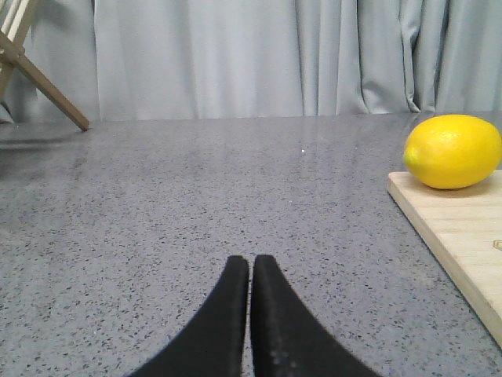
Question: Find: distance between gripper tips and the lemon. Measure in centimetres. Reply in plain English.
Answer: Something like 26.4 cm.

